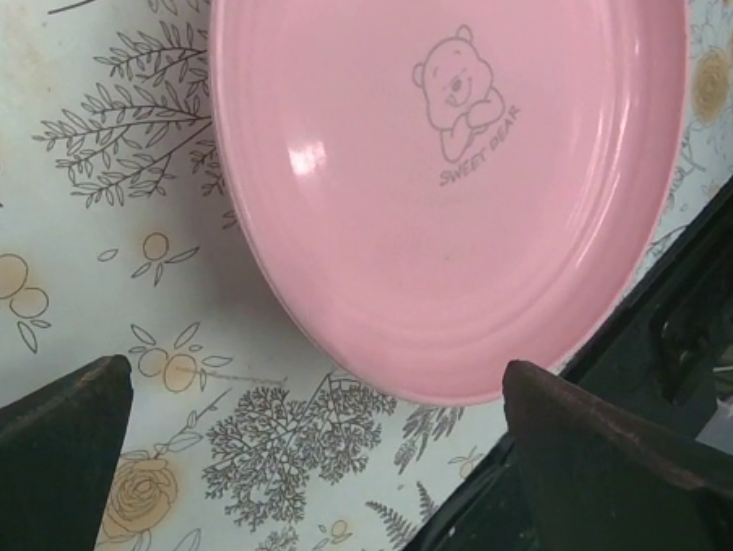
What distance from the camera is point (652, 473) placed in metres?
0.085

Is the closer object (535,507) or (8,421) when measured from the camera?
(8,421)

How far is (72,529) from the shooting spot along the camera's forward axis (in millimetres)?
111

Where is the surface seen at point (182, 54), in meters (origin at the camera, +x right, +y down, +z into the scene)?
(-0.054, -0.065, 0.186)

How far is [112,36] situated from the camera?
0.173 metres

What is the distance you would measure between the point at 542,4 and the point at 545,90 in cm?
2.9

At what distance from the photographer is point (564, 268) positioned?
0.821ft

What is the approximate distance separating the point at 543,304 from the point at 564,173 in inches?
1.99

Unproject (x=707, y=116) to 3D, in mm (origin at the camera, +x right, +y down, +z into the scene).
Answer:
(194, -91, 378)

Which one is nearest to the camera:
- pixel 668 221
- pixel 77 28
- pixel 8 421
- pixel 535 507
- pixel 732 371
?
pixel 8 421

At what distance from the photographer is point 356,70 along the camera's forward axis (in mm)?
191

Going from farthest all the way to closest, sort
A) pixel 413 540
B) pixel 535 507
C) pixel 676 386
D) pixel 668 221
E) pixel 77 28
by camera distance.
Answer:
pixel 676 386 > pixel 668 221 > pixel 413 540 > pixel 77 28 > pixel 535 507

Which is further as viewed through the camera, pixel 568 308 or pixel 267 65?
pixel 568 308

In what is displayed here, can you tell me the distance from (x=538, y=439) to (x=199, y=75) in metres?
0.140

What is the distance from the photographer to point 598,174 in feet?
0.834

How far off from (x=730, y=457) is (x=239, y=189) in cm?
10.8

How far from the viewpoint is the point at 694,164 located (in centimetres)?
37.8

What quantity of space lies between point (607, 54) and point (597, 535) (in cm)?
20.0

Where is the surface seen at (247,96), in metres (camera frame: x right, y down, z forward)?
(-0.031, -0.047, 0.166)

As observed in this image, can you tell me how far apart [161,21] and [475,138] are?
0.354ft

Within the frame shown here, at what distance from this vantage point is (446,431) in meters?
0.285

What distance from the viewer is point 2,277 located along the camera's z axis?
0.165m

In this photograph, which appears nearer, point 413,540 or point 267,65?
point 267,65
